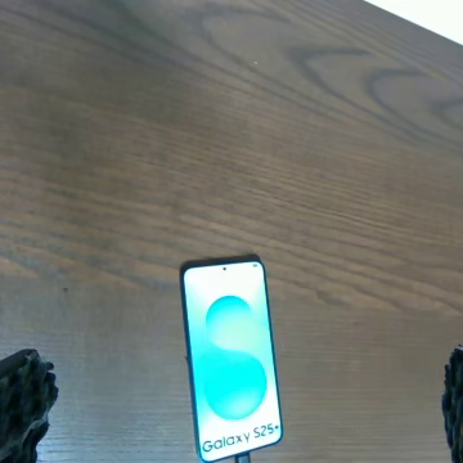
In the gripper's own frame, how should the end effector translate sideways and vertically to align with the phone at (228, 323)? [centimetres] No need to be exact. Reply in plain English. Move 2 cm to the left and 15 cm down.
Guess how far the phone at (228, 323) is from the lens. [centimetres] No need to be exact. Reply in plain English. Roughly 35 cm from the viewpoint.
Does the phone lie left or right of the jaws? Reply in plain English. Easy: left.
